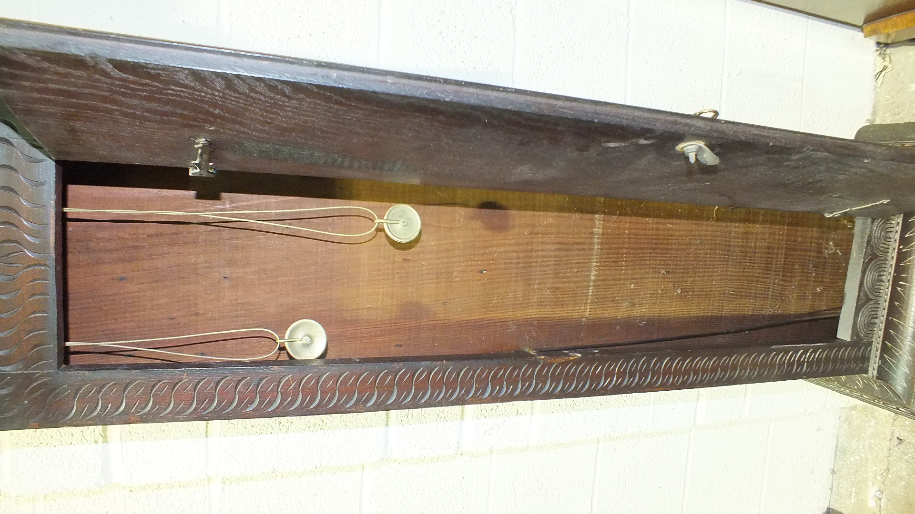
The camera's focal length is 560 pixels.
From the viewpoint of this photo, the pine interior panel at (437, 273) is 0.654 m away.
